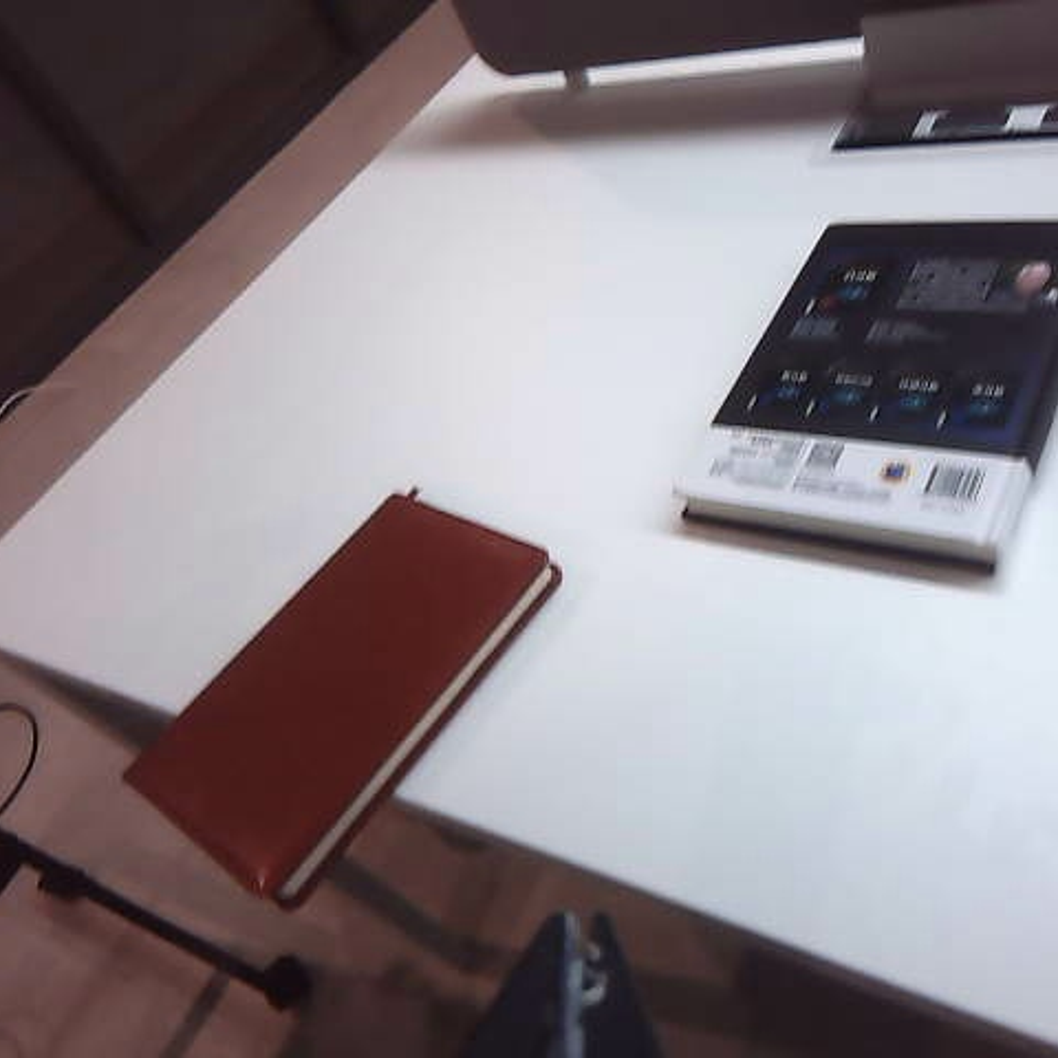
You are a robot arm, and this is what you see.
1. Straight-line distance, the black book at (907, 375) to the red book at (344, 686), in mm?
345 millimeters
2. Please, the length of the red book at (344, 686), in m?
0.215 meters
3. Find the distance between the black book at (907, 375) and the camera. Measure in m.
0.547 meters
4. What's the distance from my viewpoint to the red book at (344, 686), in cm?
53.2 centimeters
